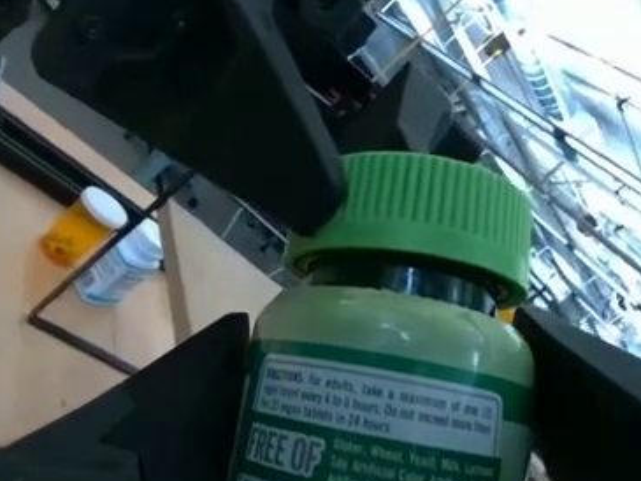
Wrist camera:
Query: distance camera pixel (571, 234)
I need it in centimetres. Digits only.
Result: 492.2
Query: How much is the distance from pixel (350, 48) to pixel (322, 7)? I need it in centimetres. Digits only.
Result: 1.6
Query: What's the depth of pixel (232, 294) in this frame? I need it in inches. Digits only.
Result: 14.8
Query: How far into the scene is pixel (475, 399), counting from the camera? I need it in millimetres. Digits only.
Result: 73
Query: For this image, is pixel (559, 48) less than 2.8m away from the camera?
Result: No
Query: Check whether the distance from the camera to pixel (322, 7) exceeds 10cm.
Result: Yes
